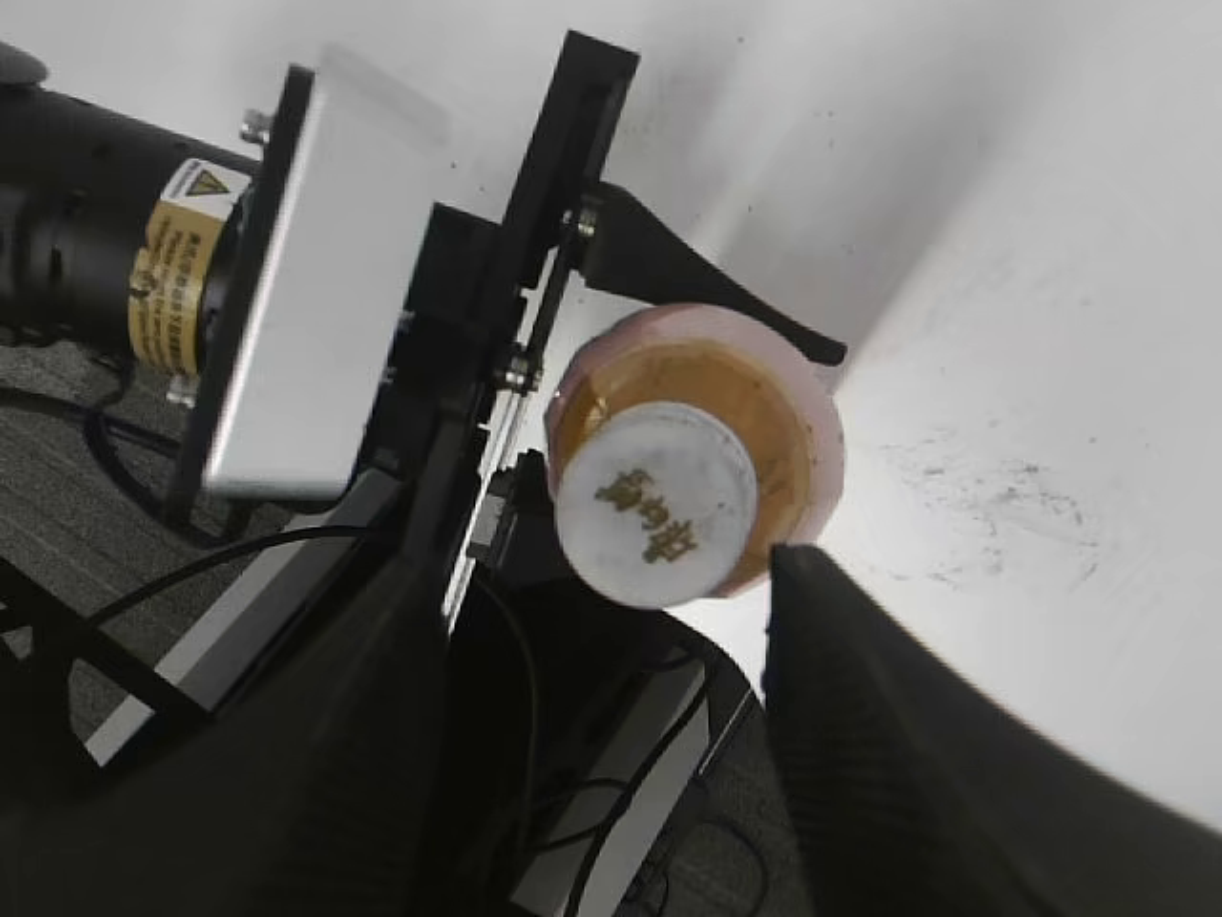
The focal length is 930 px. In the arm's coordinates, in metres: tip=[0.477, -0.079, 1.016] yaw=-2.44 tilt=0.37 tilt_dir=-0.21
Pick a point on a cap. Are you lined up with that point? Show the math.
Cap: pixel (653, 501)
Going straight down, the gripper lands at: (637, 572)
Error right in the image ≈ 0.003 m
Error up in the image ≈ 0.011 m
Image right, in the arm's axes = (cos(yaw), sin(yaw)) = (cos(-2.44), sin(-2.44)) = (-0.764, -0.645)
Image up, in the arm's axes = (-sin(yaw), cos(yaw)) = (0.645, -0.764)
Move = error right × image right + error up × image up = 0.003 × (-0.764, -0.645) + 0.011 × (0.645, -0.764) = (0.005, -0.010) m
New position = tip + move = (0.477, -0.079) + (0.005, -0.010) = (0.482, -0.089) m
Distance to move = √(0.005² + (-0.010)²) = 0.011 m
Lined up (within 0.02 m)? 0.011 < 0.02, so yes
